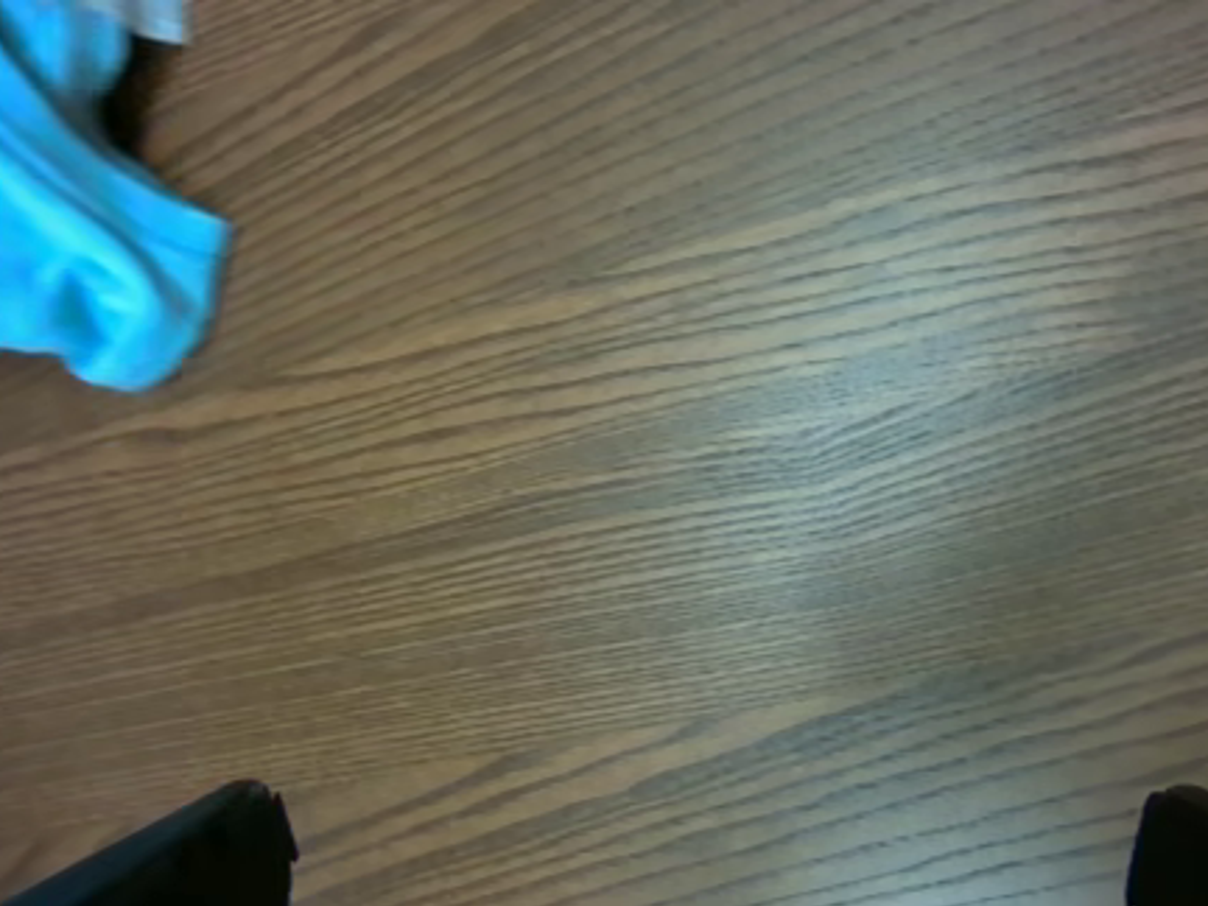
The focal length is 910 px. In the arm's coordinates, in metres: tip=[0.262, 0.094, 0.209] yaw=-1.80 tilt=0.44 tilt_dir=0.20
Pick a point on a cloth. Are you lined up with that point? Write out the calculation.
Cloth: at (12, 241)
Going straight down, the gripper lands at: (839, 583)
Error right in the image ≈ -0.299 m
Error up in the image ≈ 0.121 m
Image right, in the arm's axes = (cos(yaw), sin(yaw)) = (cos(-1.80), sin(-1.80)) = (-0.227, -0.974)
Image up, in the arm's axes = (-sin(yaw), cos(yaw)) = (0.974, -0.227)
Move = error right · image right + error up · image up = -0.299 · (-0.227, -0.974) + 0.121 · (0.974, -0.227) = (0.186, 0.264) m
Target = tip + move = (0.262, 0.094) + (0.186, 0.264) = (0.448, 0.358) m
Distance to move = √(0.186² + 0.264²) = 0.323 m
Lined up (within 0.02 m)? 0.323 ≥ 0.02, so no
